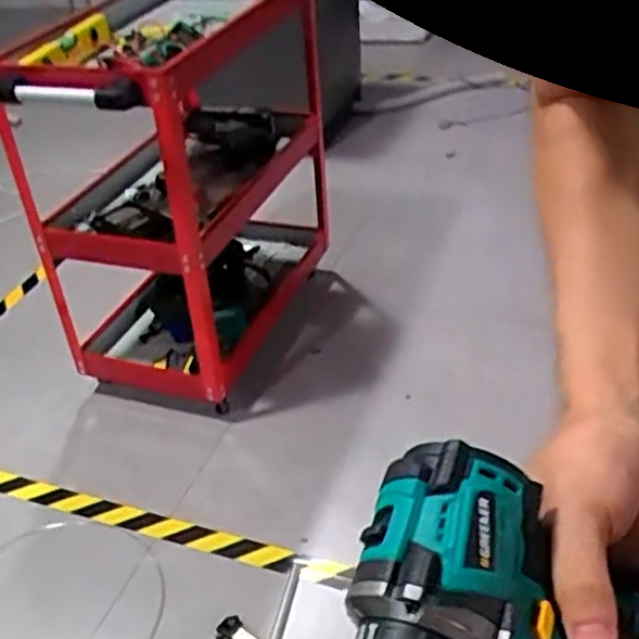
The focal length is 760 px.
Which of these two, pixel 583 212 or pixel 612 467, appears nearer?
pixel 612 467

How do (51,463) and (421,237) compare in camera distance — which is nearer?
(51,463)

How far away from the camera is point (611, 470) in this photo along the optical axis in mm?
313

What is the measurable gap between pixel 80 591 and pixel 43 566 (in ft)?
0.281

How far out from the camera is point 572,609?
0.288 meters

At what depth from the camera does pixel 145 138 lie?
5.536 ft

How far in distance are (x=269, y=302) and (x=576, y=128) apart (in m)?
1.324

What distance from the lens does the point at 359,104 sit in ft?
8.977

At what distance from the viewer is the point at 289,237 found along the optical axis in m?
1.923

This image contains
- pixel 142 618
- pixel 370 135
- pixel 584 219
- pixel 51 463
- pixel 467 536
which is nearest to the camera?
pixel 467 536

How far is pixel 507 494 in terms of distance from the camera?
0.968 feet

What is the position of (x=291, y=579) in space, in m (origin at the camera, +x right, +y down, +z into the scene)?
(-0.046, 0.431, 1.230)

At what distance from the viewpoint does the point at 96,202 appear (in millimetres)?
1536

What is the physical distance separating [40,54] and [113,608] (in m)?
0.899

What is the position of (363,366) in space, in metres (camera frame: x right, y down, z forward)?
(0.099, 0.105, 1.707)

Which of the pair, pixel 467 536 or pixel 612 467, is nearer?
pixel 467 536

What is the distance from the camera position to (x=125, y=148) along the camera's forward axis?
1624 mm

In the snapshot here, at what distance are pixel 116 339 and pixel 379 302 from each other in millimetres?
640

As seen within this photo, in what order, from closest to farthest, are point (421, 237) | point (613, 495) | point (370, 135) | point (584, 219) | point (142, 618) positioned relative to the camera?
point (613, 495), point (584, 219), point (142, 618), point (421, 237), point (370, 135)

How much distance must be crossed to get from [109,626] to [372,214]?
1341 millimetres

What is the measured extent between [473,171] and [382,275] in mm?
575

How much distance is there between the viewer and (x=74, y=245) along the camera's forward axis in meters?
1.510

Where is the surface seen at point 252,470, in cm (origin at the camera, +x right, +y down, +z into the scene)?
(-13.2, 29.5, 147.3)
